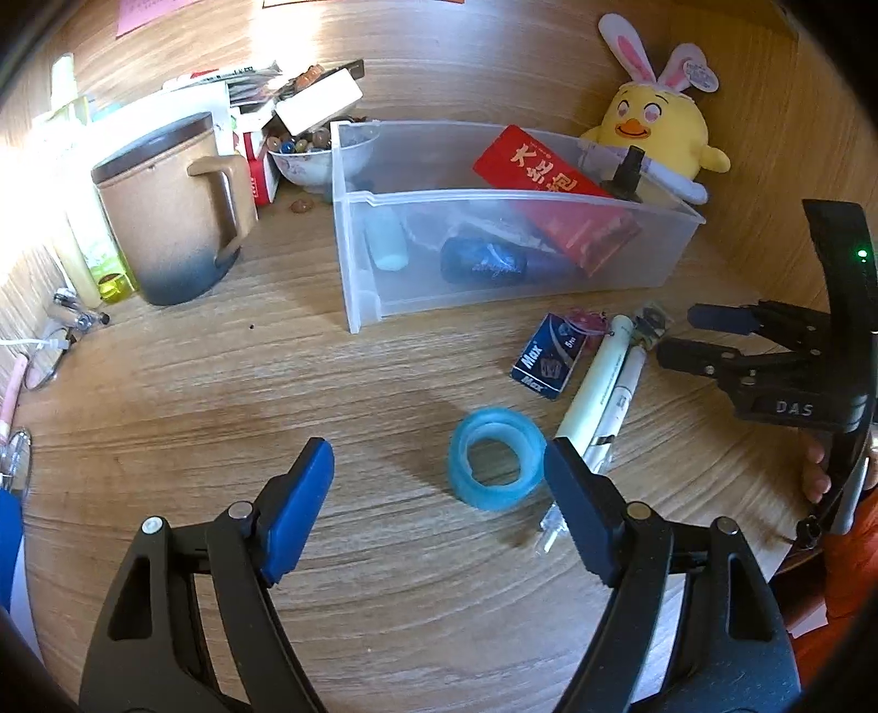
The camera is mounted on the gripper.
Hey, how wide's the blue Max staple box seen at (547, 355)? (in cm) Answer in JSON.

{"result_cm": 2.7}

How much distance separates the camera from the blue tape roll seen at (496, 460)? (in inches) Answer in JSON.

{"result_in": 5.5}

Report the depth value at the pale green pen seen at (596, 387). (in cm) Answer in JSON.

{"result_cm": 15.0}

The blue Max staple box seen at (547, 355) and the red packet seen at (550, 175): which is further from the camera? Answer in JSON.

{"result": "red packet"}

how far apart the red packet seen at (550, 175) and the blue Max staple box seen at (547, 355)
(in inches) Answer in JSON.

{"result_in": 5.7}

